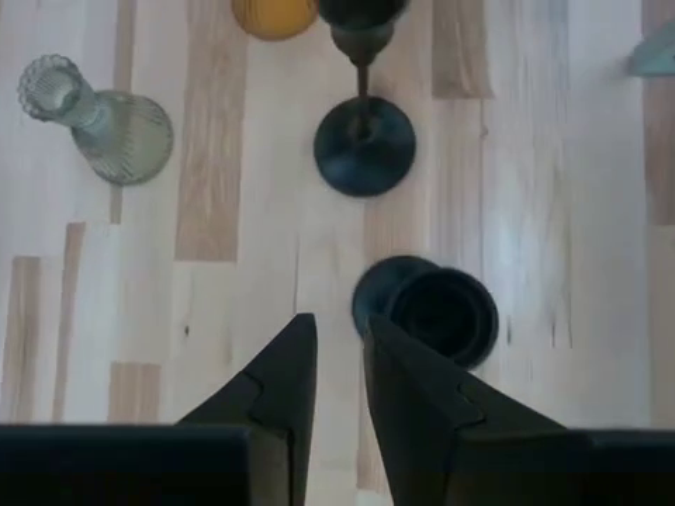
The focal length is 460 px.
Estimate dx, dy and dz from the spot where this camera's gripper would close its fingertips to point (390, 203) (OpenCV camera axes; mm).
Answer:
(32, -51, 188)

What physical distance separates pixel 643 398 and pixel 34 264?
403 mm

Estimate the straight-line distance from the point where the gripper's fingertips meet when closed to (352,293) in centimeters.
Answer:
18.5

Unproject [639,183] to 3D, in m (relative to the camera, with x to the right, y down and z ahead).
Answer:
(0.180, -0.042, 0.290)

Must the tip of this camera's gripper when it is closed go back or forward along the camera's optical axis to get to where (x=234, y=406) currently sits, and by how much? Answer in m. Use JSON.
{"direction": "back", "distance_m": 0.047}

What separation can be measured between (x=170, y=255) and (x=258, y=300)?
68 mm

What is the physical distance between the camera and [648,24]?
296 millimetres

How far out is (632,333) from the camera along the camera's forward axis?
0.933ft

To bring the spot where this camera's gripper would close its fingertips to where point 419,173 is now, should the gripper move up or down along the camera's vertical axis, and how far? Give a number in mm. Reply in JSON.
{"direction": "up", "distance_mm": 70}

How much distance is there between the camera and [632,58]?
295 millimetres

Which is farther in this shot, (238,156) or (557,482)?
(238,156)

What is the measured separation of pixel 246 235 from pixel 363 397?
129 millimetres

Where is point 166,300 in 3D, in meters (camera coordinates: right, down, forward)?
(-0.116, 0.032, 0.301)

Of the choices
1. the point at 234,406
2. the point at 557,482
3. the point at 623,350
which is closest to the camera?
the point at 557,482

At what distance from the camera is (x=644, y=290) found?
286mm

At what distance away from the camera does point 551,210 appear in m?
0.291

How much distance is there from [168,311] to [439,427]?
0.887 feet

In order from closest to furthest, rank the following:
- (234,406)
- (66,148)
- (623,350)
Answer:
1. (234,406)
2. (623,350)
3. (66,148)

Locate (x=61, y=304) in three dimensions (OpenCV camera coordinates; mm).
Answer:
(-195, 36, 305)

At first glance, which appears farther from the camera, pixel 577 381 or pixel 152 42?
pixel 152 42

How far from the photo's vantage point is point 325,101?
304 millimetres

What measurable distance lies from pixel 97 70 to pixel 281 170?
6.15 inches

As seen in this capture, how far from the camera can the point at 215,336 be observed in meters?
0.297

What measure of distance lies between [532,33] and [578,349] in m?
0.198

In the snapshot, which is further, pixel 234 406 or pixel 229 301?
pixel 229 301

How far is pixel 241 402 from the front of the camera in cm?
6.3

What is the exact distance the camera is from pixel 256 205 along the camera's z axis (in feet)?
0.990
